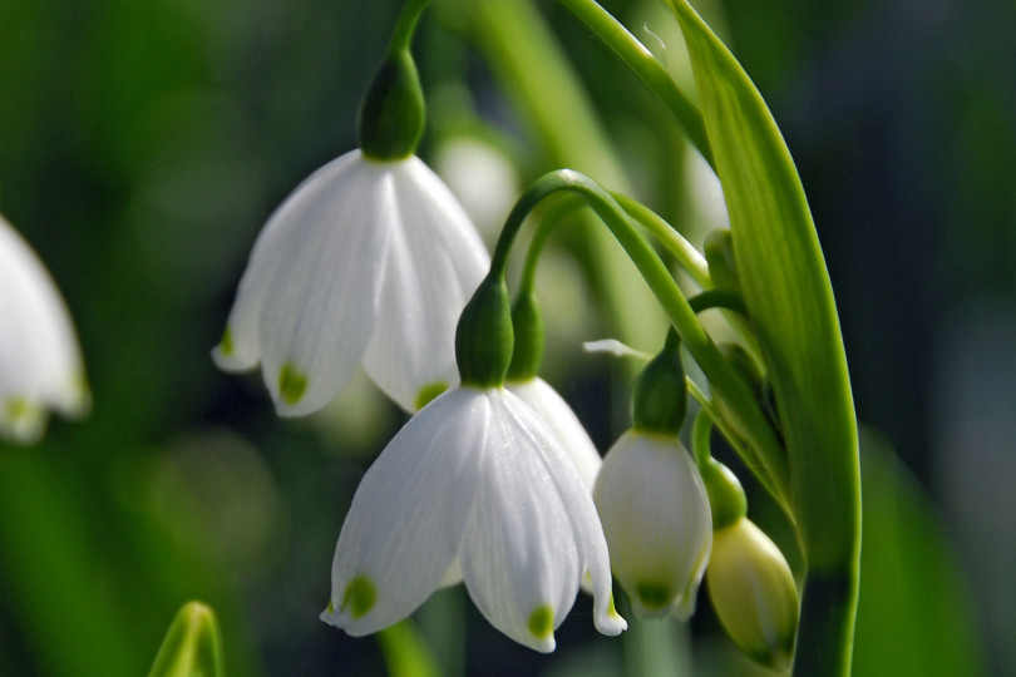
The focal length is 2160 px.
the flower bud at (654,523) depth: 150 millimeters
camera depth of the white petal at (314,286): 154 millimeters
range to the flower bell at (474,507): 142 millimeters
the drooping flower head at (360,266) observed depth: 155 millimeters
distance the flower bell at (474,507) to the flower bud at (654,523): 15 millimeters
